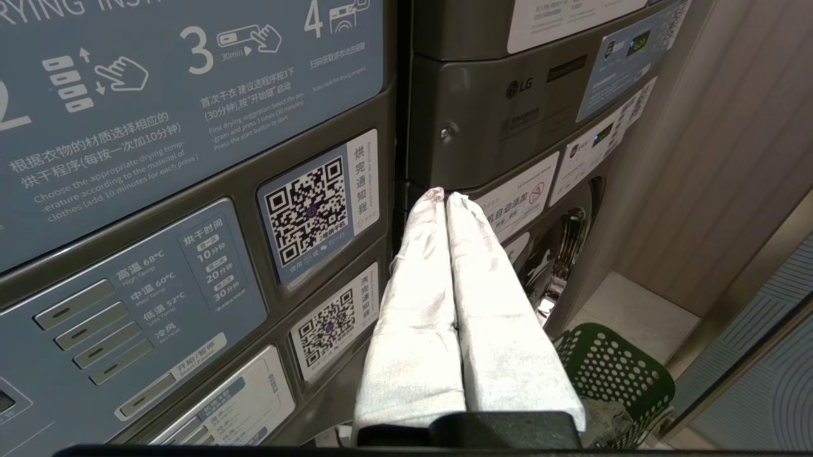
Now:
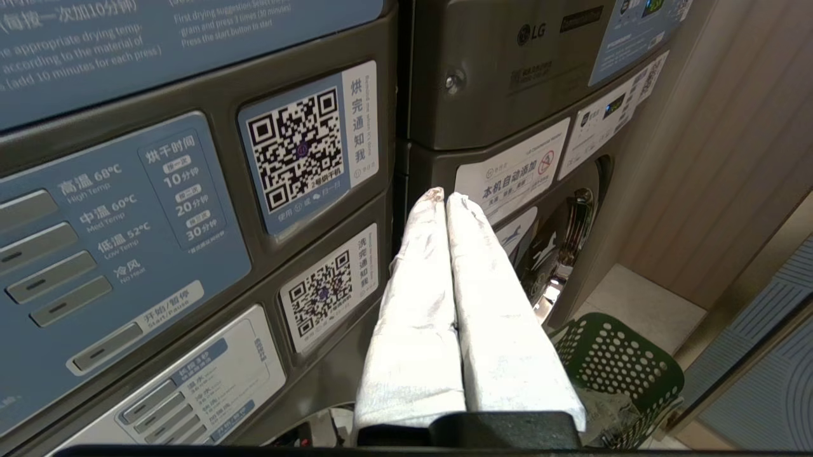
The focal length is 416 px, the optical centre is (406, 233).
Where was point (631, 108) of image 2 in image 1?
[620, 133]
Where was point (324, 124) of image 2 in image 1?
[330, 188]
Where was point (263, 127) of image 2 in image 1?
[278, 198]
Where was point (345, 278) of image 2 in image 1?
[349, 312]
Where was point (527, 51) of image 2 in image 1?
[515, 102]
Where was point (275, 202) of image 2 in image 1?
[288, 257]
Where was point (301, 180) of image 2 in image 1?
[310, 236]
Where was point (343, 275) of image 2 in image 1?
[347, 310]
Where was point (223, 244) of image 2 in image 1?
[243, 300]
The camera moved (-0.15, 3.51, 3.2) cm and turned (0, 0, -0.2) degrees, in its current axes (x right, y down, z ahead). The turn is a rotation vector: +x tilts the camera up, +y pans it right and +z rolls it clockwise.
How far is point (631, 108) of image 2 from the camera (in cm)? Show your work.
Same point in image 1: (620, 133)
Lens distortion: small
With the camera's turn undone = (620, 133) rotated by (0, 0, 0.2) degrees = (620, 134)
Shift in y = 134 - 108 = 26 px
Pixels from centre = 134 - 233 = -99 px
Depth = (focal length * move down - pixels from centre * move ahead) / shift = (416 * 3.51 - (-99) * 3.2) / 26 = (1460.16 - (-316.8)) / 26 = 1776.96 / 26 = 68.3 cm
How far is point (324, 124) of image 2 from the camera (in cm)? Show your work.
Same point in image 1: (330, 188)
Lens distortion: small
With the camera's turn undone = (330, 188) rotated by (0, 0, 0.2) degrees = (330, 188)
Shift in y = 188 - 124 = 64 px
Pixels from centre = 188 - 233 = -45 px
Depth = (focal length * move down - pixels from centre * move ahead) / shift = (416 * 3.51 - (-45) * 3.2) / 64 = (1460.16 - (-144)) / 64 = 1604.16 / 64 = 25.1 cm
